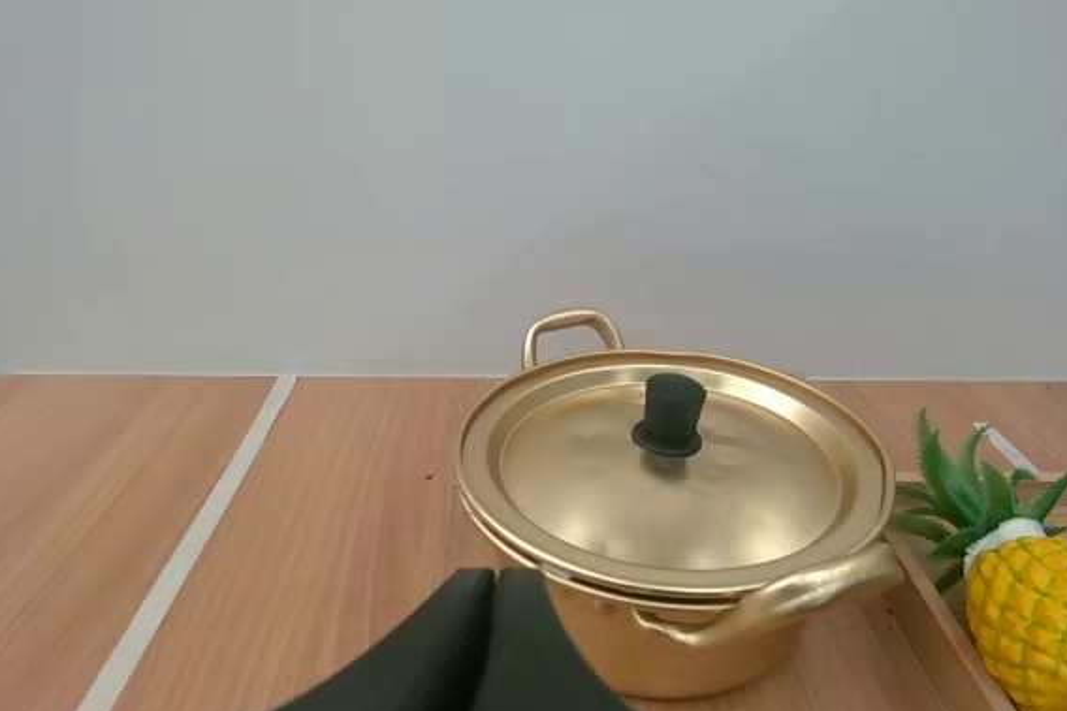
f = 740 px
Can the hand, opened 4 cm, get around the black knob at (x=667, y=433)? yes
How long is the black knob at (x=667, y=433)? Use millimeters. 32 mm
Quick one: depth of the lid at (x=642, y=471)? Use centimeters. 27.2 cm
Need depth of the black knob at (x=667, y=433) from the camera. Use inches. 11.0 in
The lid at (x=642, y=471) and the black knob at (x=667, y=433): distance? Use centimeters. 1.8 cm
